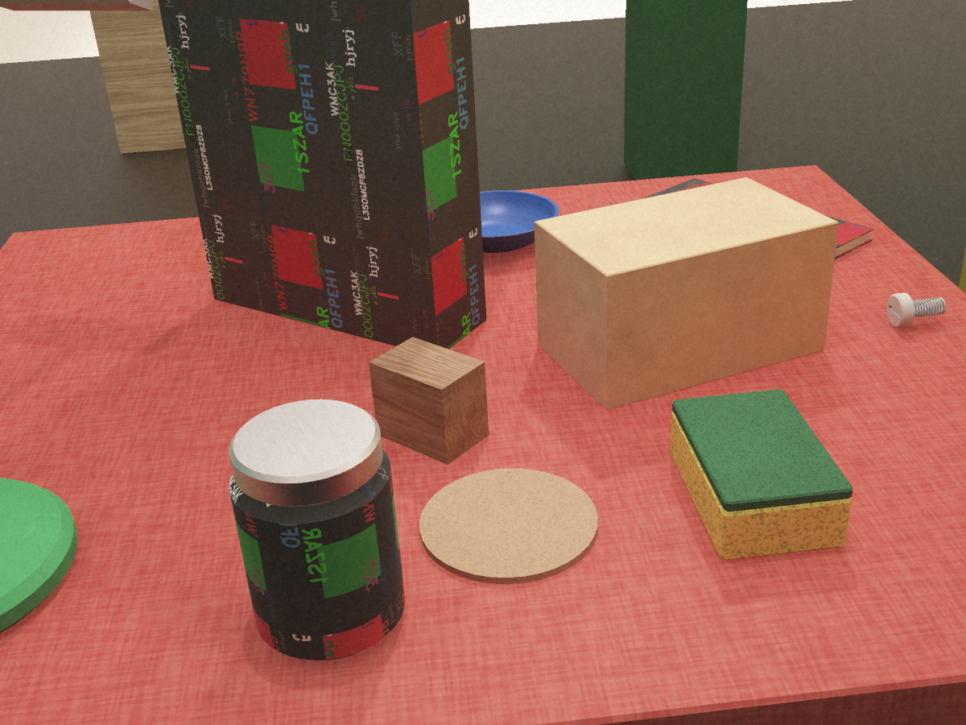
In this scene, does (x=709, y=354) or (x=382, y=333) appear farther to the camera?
(x=382, y=333)

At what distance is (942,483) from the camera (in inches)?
22.60

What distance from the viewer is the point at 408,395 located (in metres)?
0.610

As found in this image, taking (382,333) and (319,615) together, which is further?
(382,333)

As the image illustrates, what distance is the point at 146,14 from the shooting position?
11.017 ft

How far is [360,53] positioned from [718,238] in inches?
9.47

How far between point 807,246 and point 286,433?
1.178 ft

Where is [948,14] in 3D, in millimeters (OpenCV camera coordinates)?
(2020, -1507, 4720)

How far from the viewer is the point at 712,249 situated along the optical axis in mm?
636

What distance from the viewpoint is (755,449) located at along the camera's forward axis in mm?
547

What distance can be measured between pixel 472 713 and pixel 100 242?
636mm

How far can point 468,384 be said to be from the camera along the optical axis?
608 mm

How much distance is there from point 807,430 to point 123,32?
327.1 centimetres

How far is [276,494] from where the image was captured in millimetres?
437

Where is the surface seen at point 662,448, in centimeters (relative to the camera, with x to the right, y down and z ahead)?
(10.2, 4.9, 61.7)

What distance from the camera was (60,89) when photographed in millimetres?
4370

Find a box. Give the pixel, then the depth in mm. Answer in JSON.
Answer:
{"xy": [683, 288], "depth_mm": 638}

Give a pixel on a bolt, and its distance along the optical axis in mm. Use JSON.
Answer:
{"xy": [911, 309], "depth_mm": 714}

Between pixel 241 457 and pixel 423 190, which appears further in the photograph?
pixel 423 190
